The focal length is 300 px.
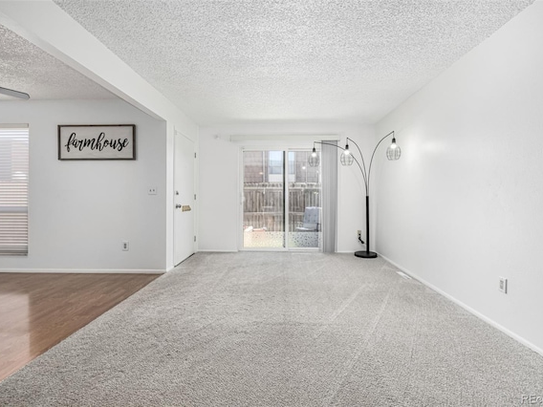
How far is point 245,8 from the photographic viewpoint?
2161 millimetres

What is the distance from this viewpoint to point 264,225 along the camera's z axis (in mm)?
5797

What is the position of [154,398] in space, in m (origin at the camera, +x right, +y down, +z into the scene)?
(-0.59, 0.99, 1.54)

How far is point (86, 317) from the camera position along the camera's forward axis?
2.68m

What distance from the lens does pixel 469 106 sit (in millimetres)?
2729

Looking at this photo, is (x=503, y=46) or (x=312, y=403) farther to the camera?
(x=503, y=46)

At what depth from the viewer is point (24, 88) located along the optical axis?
12.8 ft

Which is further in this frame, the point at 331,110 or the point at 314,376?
the point at 331,110

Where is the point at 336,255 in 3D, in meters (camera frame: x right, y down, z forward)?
(1.14, 0.92, 5.32)

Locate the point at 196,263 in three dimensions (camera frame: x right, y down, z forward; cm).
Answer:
(-116, 93, 473)

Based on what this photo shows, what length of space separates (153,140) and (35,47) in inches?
63.5

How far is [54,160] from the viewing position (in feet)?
14.2

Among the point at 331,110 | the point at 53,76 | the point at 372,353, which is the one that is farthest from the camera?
the point at 331,110

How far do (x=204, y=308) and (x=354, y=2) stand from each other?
108 inches

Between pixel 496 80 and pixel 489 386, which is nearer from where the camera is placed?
pixel 489 386

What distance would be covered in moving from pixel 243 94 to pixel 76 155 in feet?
8.26

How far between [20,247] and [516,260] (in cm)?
583

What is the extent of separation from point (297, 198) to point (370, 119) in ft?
6.22

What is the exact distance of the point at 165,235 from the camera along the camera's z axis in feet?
13.8

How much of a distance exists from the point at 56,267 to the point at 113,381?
339 centimetres

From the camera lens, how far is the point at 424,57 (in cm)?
288

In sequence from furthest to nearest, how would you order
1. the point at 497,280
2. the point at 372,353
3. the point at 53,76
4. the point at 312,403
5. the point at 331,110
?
the point at 331,110 → the point at 53,76 → the point at 497,280 → the point at 372,353 → the point at 312,403

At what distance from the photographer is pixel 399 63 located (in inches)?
118
